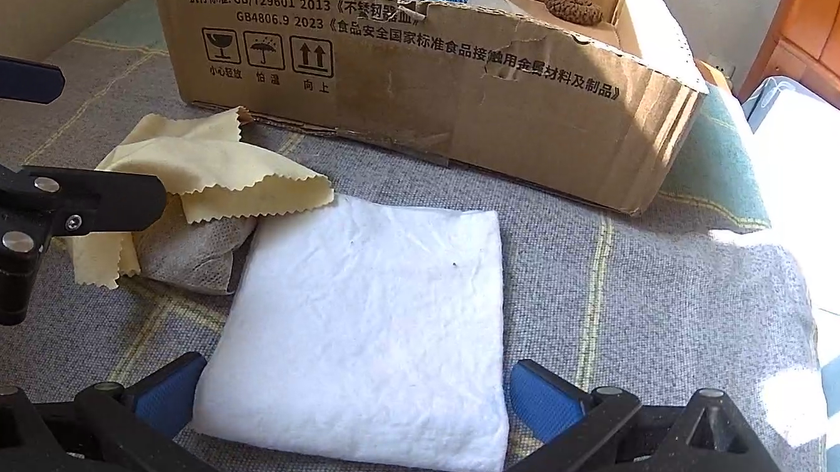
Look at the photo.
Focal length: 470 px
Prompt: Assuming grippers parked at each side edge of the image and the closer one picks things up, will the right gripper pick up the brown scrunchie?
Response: Yes

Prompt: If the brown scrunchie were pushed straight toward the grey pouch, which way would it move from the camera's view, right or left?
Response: Left

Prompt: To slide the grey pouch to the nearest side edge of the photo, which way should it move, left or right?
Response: Left

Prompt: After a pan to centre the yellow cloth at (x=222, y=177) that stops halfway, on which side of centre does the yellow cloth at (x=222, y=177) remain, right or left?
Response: Left

